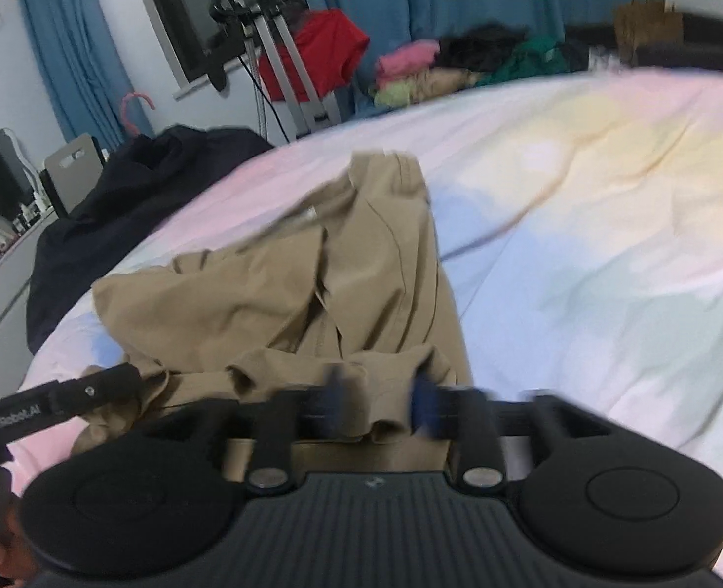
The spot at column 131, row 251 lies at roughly 46cm from the camera.
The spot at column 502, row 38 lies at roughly 97cm from the camera.
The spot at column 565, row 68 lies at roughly 80cm from the camera.
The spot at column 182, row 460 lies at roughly 6cm from the camera.
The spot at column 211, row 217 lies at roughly 44cm from the camera.
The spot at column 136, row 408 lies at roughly 17cm from the camera.
